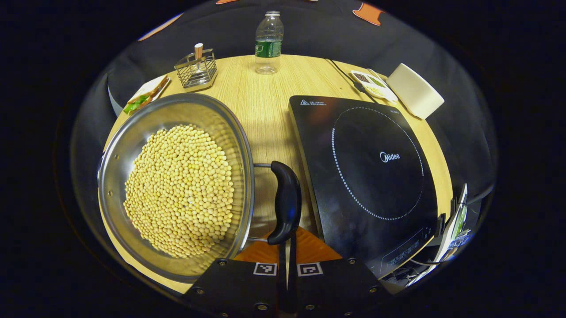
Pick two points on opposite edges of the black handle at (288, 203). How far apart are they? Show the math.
Real size ≈ 2.1 cm
Opposite edges: (275, 203), (301, 204)
Size in the image = √((301 - 275)² + (204 - 203)²) = 26 px
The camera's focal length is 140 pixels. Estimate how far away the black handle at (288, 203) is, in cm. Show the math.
Distance from the camera = focal length · real size / size in the image = 140 · 2.1 / 26 = 11.3 cm
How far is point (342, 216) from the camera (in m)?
0.117
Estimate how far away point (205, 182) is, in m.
0.162
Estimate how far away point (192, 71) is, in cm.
19.1
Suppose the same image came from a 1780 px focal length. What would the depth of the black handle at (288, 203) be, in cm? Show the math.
Distance from the camera = focal length · real size / size in the image = 1780 · 2.1 / 26 = 143.8 cm
